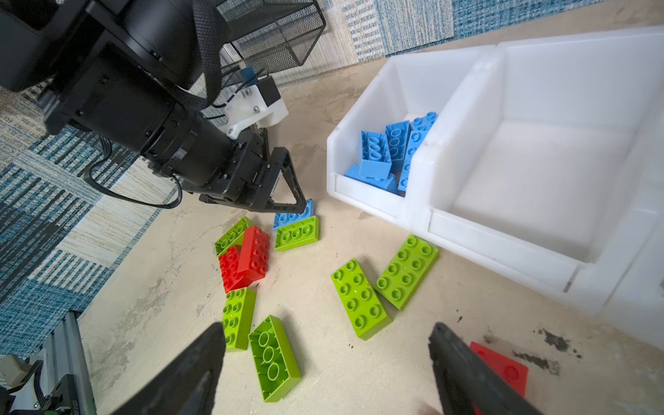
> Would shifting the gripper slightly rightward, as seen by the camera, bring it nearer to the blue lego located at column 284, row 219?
No.
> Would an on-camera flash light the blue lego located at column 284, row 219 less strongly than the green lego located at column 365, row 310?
Yes.
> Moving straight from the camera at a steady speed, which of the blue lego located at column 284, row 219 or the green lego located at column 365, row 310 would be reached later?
The blue lego.
